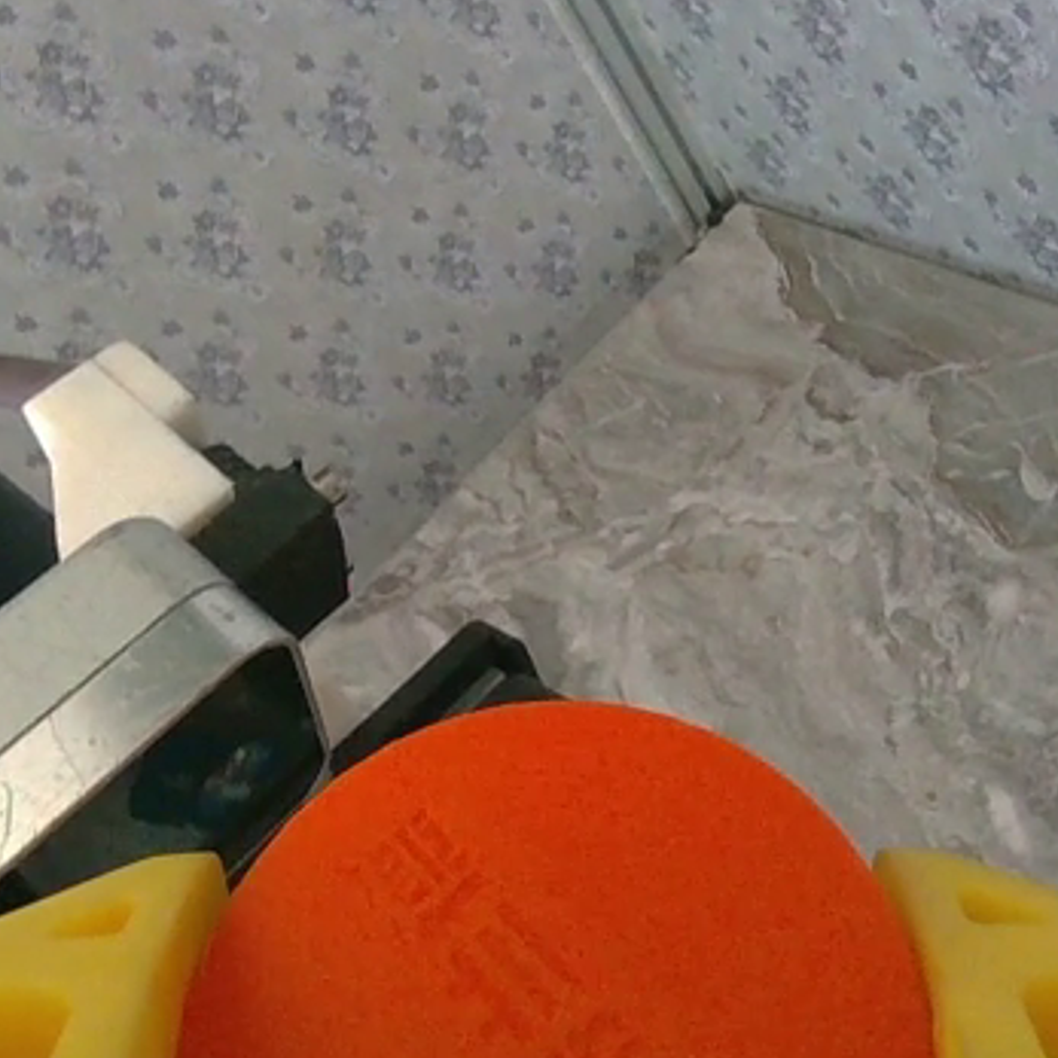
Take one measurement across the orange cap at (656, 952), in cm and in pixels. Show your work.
True span ~ 4.6 cm
Edge pixels: (208, 952), (913, 952)
Span in pixels = 913 - 208 = 705 px
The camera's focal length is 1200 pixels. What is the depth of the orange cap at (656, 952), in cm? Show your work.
Depth = focal length * true span / span in pixels = 1200 * 4.6 / 705 = 7.8 cm
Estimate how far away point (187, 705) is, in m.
0.11
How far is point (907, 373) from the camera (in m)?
0.70
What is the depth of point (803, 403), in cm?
72.5
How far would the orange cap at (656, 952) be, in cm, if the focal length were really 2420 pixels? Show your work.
Depth = focal length * true span / span in pixels = 2420 * 4.6 / 705 = 15.8 cm
